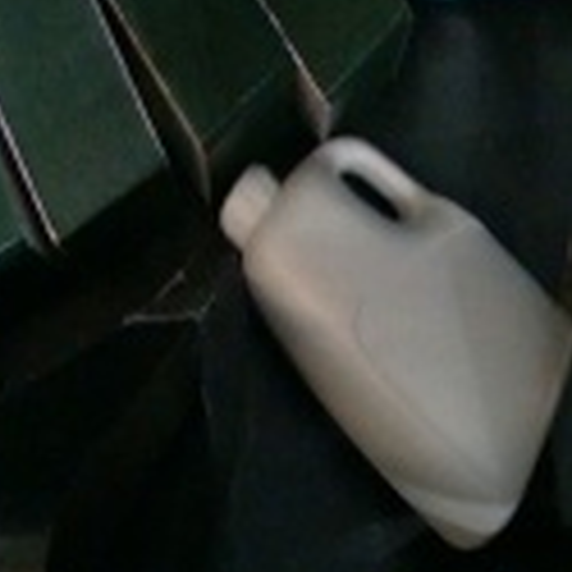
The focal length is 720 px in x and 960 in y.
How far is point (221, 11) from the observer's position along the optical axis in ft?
0.415

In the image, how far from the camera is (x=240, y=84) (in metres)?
0.126

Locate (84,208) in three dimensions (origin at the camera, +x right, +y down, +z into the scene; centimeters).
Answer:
(-3.2, -1.0, 12.0)

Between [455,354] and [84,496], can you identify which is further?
[455,354]

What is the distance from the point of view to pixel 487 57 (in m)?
0.167

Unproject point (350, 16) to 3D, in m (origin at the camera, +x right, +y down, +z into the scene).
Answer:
(0.012, -0.037, 0.129)

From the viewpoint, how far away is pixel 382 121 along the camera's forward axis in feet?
0.532

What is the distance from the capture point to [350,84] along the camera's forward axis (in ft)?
0.428

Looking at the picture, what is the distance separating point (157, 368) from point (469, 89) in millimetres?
97

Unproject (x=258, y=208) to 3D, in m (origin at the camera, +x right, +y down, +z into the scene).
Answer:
(-0.005, -0.012, 0.141)

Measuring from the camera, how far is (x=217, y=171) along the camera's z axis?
13.4cm

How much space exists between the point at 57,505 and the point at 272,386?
80 mm

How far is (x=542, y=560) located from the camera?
147 millimetres

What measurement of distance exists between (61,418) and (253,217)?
5.8cm

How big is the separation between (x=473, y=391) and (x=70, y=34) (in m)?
0.085

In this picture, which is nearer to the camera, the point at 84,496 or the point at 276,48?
the point at 84,496

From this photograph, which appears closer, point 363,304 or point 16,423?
point 16,423

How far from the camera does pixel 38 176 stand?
0.120 m

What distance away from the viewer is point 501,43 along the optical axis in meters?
0.168

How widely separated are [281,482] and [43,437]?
0.234 feet
